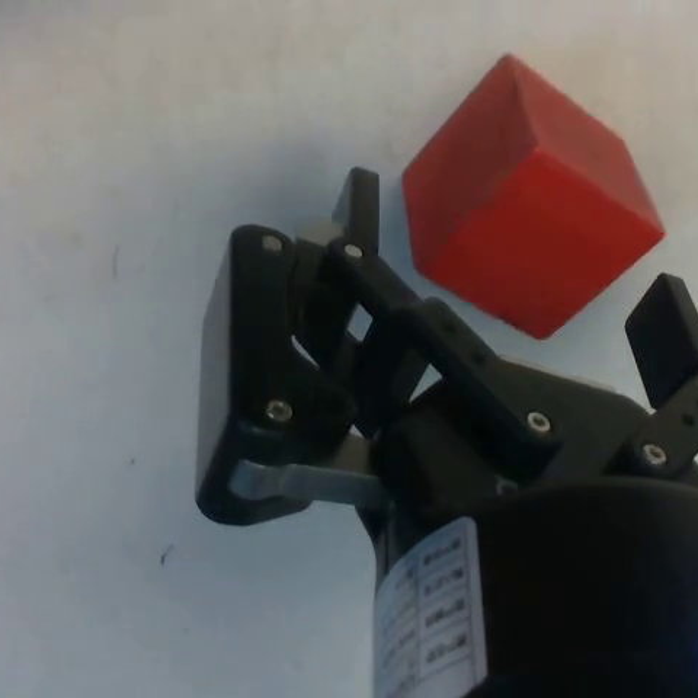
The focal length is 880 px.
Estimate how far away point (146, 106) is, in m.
0.253
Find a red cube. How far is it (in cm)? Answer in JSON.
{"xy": [532, 211], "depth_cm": 22.6}
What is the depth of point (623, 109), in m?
0.266
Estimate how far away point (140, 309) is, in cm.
30.4
